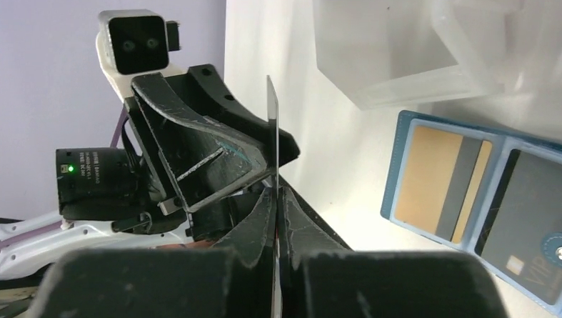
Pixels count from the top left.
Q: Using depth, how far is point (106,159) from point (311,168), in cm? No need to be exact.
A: 26 centimetres.
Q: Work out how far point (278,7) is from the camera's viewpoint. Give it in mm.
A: 465 millimetres.
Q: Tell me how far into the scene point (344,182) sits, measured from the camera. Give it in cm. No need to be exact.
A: 38 centimetres.
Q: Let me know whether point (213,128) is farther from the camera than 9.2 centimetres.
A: Yes.
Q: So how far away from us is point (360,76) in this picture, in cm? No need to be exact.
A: 27 centimetres.
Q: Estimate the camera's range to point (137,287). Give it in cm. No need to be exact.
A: 3 centimetres.
